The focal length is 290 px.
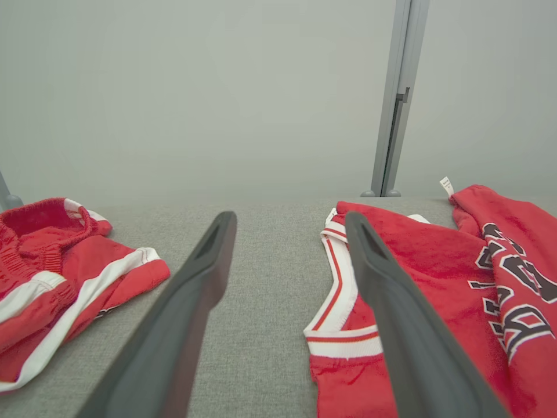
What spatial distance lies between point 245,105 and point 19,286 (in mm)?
534

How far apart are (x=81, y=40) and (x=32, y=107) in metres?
0.207

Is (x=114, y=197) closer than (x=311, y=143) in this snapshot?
No

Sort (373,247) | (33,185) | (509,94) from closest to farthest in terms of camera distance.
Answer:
(373,247) → (509,94) → (33,185)

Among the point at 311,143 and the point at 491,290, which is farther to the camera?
the point at 311,143

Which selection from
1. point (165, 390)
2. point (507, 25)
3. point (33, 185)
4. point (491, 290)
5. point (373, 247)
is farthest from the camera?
point (33, 185)

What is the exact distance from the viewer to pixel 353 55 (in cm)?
59.0

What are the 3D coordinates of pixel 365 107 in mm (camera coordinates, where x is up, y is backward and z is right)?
(235, -641, 201)

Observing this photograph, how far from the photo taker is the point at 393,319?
66 millimetres

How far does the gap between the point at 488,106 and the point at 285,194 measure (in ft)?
1.770

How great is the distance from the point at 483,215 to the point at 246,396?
31.5 cm

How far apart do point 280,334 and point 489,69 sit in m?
0.727

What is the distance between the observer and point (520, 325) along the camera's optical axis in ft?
0.596

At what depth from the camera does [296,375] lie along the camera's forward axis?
197 mm

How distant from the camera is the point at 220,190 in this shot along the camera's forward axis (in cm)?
75.7

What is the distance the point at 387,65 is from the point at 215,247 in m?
0.660

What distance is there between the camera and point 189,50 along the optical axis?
0.598 meters

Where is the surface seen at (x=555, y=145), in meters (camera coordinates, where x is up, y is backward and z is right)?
(0.165, -0.661, 0.718)

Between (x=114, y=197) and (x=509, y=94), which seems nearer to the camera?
(x=509, y=94)

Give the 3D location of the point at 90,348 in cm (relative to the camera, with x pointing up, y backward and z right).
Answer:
(-10.7, -22.5, -14.4)

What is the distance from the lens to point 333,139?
2.230ft

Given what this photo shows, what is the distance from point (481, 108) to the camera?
630 mm

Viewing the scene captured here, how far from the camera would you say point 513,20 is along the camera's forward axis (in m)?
0.537
